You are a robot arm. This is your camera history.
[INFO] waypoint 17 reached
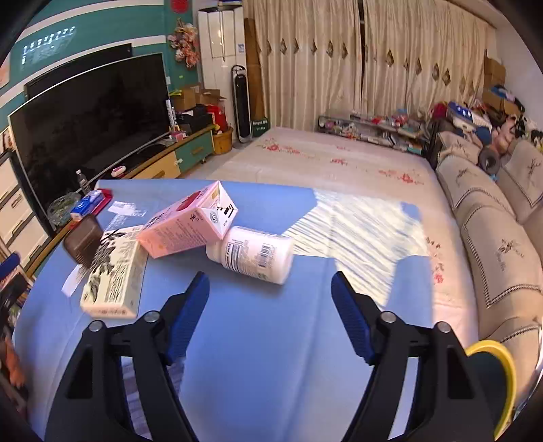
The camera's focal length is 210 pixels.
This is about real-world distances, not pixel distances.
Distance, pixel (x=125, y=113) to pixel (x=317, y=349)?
The segment joining pixel (x=125, y=113) and pixel (x=317, y=349) has a length of 1927 millimeters.
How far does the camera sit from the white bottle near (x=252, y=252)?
The white bottle near (x=252, y=252) has a depth from the camera of 191 millimeters.
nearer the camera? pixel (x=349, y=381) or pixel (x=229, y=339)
Pixel (x=349, y=381) and pixel (x=229, y=339) differ in depth, and the closer of them is pixel (x=349, y=381).
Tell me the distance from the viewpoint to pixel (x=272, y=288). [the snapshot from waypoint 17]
The camera sees pixel (x=272, y=288) at a depth of 205 millimeters.
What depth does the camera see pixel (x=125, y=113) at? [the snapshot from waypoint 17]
The depth of pixel (x=125, y=113) is 1242 millimeters.
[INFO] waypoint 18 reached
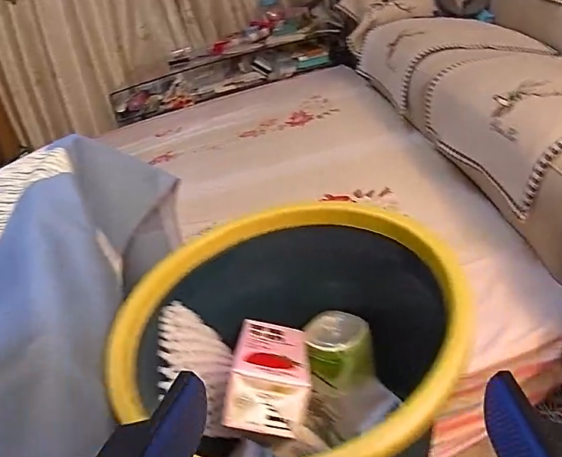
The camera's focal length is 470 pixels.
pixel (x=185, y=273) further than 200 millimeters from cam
Yes.
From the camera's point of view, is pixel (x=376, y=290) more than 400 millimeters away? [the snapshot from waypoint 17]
No.
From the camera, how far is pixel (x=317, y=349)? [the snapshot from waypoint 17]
Pixel (x=317, y=349) sits 156 millimeters from the camera.
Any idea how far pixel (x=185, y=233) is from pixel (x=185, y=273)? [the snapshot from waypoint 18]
The distance separating pixel (x=185, y=233) and pixel (x=185, y=273) is roughly 991 millimeters.
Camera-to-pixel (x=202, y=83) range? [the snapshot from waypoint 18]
The camera is separated from pixel (x=202, y=83) by 2452 millimeters.
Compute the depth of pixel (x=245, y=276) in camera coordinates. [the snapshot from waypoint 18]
The photo places pixel (x=245, y=276) at a depth of 382 millimeters.
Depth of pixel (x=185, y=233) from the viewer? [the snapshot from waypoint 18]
The distance from the camera to pixel (x=185, y=233) is 1328 millimeters.
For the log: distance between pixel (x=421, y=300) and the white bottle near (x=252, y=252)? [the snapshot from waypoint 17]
The 3D distance between pixel (x=421, y=300) and the white bottle near (x=252, y=252) comes to 182 millimeters.
